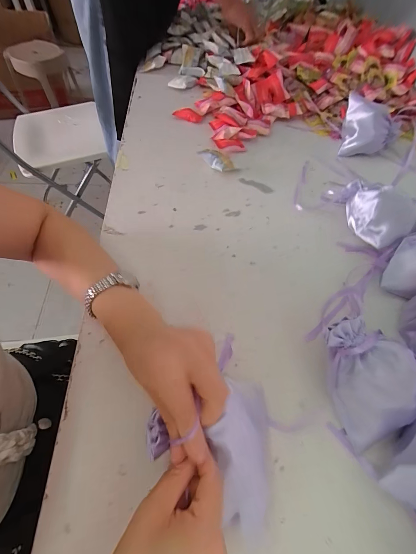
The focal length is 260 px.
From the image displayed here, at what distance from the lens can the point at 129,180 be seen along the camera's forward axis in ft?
1.546

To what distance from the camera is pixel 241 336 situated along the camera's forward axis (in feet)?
1.088

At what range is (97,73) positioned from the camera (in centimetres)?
80.5

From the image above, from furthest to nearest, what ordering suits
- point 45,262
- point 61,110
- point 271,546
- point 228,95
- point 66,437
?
point 61,110 → point 228,95 → point 45,262 → point 66,437 → point 271,546

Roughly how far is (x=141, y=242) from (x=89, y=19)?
684mm

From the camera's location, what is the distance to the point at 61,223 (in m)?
0.320

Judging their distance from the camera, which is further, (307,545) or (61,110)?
(61,110)

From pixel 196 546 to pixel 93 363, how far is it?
20.0 cm

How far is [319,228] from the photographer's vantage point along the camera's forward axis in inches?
16.79

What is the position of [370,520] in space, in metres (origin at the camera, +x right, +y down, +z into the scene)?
(0.150, 0.225, 0.243)

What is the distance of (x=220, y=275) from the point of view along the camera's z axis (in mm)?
376

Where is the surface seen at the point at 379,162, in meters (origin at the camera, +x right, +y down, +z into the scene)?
(0.346, -0.231, 0.531)

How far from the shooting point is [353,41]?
66.4 cm

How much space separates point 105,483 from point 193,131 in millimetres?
599

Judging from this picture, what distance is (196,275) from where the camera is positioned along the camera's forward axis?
371 millimetres

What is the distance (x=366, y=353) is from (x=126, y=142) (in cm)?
54.6

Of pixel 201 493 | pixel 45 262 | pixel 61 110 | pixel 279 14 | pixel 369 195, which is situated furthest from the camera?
pixel 61 110

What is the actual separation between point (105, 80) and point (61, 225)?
2.277ft

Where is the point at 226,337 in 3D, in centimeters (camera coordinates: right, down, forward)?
(2.4, 7.5, 32.7)

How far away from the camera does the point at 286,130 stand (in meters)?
0.583

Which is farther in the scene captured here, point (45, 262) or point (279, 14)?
point (279, 14)

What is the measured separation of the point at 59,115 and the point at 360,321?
1302mm

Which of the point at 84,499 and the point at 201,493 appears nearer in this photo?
the point at 201,493
